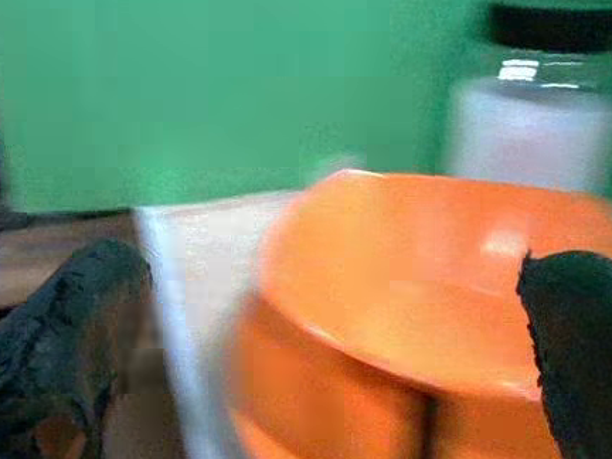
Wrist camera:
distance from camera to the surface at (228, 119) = 44.8 centimetres
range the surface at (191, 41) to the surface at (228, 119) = 6.4 centimetres
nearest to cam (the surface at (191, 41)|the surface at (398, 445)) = the surface at (398, 445)
